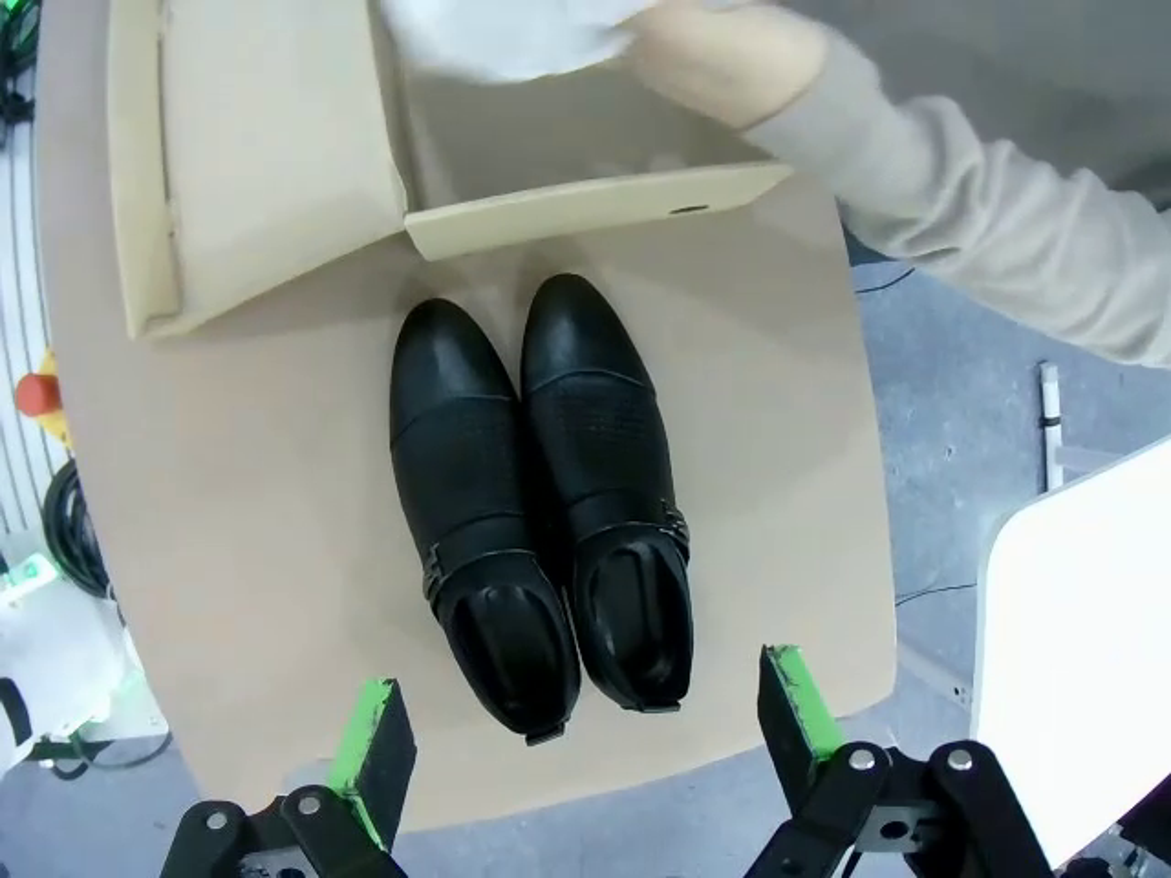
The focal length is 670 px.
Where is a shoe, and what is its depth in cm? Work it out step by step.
Location: (458, 428)
Endpoints: (424, 304), (526, 740)
Apparent size = sqrt((526 - 424)^2 + (740 - 304)^2) = 448 px
Actual size ≈ 26.5 cm
Depth = focal length * actual size / apparent size = 670 * 26.5 / 448 = 39.6 cm
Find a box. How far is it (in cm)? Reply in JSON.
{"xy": [279, 145], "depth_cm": 31.9}
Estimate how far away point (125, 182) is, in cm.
34.6
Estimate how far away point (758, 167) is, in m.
0.32
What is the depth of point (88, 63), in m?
0.36
